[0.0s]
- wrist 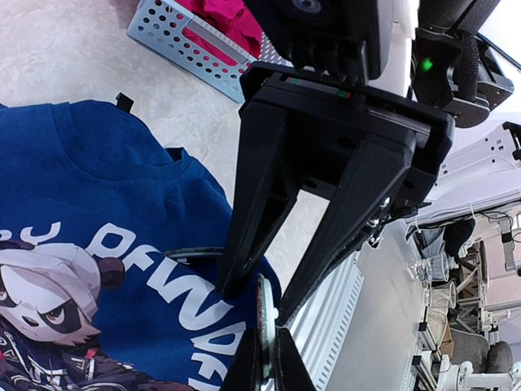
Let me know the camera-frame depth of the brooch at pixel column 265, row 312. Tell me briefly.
9.2cm.

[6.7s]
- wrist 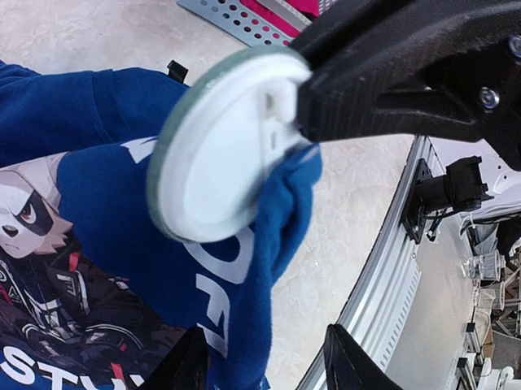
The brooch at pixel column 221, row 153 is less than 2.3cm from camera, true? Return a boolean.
False

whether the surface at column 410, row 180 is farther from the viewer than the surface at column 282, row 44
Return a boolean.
True

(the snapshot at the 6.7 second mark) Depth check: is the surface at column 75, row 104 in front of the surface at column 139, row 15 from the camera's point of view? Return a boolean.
True

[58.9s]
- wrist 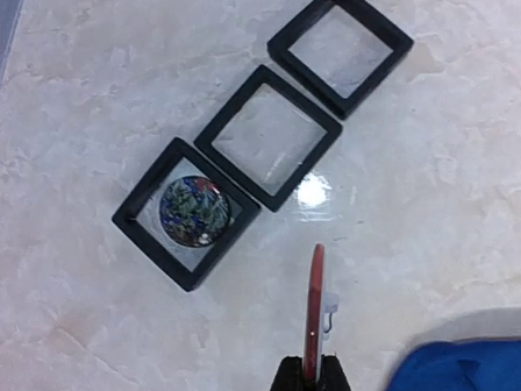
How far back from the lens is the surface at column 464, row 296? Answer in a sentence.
The camera is 23.7cm from the surface at column 464, row 296.

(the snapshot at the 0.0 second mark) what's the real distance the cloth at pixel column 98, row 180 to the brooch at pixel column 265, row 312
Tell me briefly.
About 18.6cm, straight-line.

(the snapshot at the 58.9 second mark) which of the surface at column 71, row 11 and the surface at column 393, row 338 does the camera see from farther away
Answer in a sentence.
The surface at column 71, row 11 is the farther one.

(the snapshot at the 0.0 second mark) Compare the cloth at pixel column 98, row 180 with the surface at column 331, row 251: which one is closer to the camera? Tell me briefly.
the surface at column 331, row 251

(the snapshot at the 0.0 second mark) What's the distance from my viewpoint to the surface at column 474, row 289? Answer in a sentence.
It's roughly 288.0cm from the lens.

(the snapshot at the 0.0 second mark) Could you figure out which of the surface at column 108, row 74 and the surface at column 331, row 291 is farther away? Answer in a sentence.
The surface at column 331, row 291 is the more distant one.

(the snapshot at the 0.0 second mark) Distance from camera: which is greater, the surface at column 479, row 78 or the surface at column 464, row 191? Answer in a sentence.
The surface at column 464, row 191 is further.

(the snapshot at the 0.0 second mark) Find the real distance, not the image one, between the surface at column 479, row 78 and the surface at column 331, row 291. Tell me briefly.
Best guess: 37.1cm.

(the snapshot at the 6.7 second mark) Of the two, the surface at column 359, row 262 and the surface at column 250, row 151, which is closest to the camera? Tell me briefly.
The surface at column 250, row 151, I think.

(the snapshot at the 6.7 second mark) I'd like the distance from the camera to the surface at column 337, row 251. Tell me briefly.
32.3cm.

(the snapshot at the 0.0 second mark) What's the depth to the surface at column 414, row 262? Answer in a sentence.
The camera is 74.6cm from the surface at column 414, row 262.

